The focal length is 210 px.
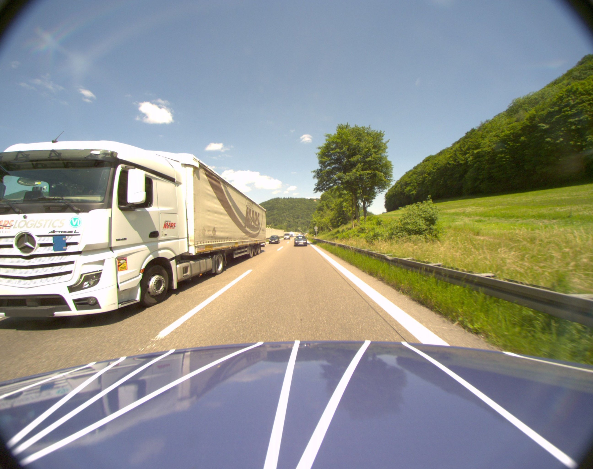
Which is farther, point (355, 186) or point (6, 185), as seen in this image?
point (355, 186)

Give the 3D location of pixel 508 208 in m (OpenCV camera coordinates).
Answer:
(25.04, -3.43, 24.78)

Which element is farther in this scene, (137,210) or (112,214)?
(137,210)

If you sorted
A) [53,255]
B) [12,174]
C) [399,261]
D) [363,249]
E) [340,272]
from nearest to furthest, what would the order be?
1. [53,255]
2. [12,174]
3. [399,261]
4. [340,272]
5. [363,249]

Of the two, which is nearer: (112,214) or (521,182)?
(112,214)

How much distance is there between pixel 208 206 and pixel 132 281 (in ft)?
12.6

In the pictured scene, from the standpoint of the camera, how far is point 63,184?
502 centimetres

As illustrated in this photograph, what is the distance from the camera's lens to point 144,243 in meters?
4.47

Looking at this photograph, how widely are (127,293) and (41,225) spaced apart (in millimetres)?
1747

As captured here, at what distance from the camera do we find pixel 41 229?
11.6 feet

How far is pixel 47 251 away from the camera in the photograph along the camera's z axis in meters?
3.51

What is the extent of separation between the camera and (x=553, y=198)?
2566 cm

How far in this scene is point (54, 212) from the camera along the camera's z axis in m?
3.55

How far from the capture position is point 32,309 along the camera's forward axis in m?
3.67

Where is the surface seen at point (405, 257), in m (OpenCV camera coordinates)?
(3.48, 0.66, 6.75)

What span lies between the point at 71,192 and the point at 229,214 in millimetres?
5109

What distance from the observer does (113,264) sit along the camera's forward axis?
376 centimetres

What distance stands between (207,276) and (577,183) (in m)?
81.8

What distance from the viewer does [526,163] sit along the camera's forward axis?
55.2 meters

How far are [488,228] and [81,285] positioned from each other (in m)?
25.1

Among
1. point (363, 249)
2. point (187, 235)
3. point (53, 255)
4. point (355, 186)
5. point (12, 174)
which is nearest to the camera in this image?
point (53, 255)

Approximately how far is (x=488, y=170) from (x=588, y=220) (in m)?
72.9

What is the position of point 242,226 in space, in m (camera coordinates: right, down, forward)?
(-3.12, -0.57, 11.88)
